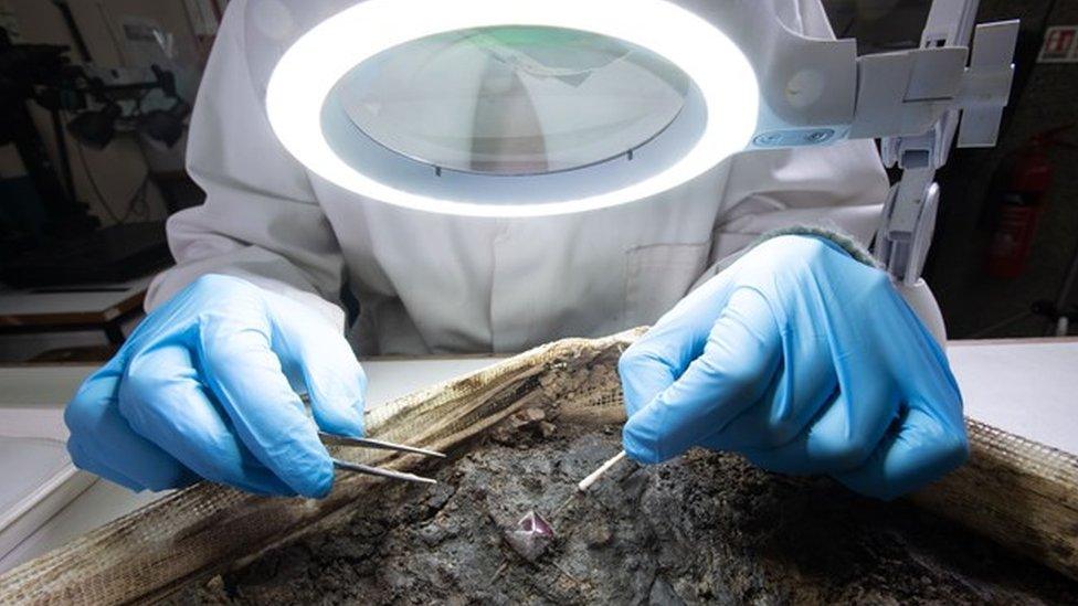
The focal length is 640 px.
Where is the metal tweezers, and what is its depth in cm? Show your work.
Pixel: (380, 447)
Opposite edges: (318, 436), (436, 480)
Size in pixels = √((436 - 318)² + (480 - 436)²) = 126 px
Real size ≈ 5.3 cm
Depth = focal length · real size / size in pixels = 640 · 5.3 / 126 = 26.9 cm
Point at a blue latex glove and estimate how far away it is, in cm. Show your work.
Pixel: (798, 372)
Opposite edges: (629, 349), (960, 399)
Size in pixels = √((960 - 629)² + (399 - 349)²) = 335 px
Real size ≈ 12.9 cm
Depth = focal length · real size / size in pixels = 640 · 12.9 / 335 = 24.6 cm
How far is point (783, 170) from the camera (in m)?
0.395
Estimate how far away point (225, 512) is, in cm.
25.2
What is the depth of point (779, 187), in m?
0.394
